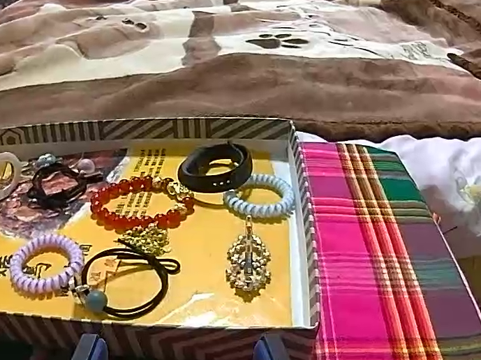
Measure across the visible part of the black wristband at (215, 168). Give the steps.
Real span: about 5.9 cm
Edges: (178, 176), (252, 161)
Span in the image = sqrt((252 - 178)^2 + (176 - 161)^2) = 76 px
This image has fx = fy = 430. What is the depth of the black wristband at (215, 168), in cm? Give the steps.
Depth = focal length * real span / span in the image = 430 * 5.9 / 76 = 33.4 cm
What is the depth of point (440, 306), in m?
0.23
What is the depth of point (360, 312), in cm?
23.8
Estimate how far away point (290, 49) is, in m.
0.81
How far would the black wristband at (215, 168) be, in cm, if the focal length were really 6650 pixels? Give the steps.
Depth = focal length * real span / span in the image = 6650 * 5.9 / 76 = 516.2 cm
